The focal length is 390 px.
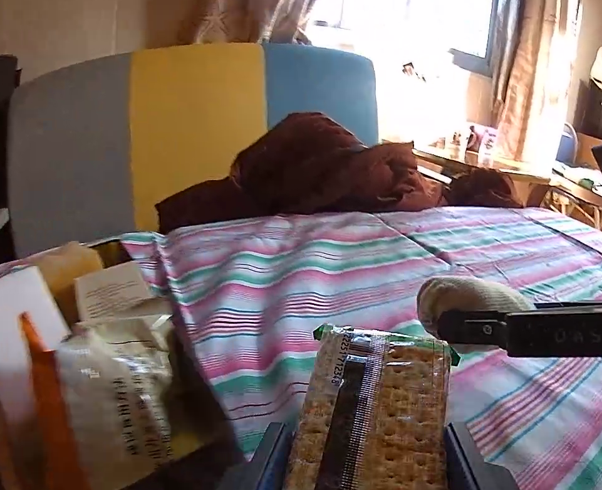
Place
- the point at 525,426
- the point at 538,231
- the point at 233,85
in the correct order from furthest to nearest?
the point at 233,85, the point at 538,231, the point at 525,426

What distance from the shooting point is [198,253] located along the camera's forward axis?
43.2cm

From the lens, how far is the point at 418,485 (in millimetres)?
83

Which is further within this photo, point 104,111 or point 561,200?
point 561,200

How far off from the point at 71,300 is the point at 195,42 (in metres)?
1.104

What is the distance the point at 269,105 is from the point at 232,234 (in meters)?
0.674

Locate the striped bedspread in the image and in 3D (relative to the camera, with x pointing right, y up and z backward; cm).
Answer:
(312, 292), at (1.0, -4.3, -34.8)

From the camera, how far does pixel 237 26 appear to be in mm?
1102

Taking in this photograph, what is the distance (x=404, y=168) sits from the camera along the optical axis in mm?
591

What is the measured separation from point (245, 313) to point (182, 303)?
0.205 ft

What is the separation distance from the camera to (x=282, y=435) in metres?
0.102

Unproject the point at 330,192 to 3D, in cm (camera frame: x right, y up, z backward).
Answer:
(4.1, 7.6, -55.9)

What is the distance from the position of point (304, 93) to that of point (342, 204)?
63.4 cm

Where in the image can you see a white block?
(14, 323)

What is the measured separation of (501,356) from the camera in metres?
0.268

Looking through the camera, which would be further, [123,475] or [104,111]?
[104,111]

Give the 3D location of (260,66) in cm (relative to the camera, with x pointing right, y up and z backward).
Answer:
(-13.3, 52.0, -103.5)

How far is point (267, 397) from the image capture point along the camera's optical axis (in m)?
0.224

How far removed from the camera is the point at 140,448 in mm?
133

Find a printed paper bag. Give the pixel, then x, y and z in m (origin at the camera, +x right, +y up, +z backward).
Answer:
[124,392], at (-0.075, -0.055, -0.138)
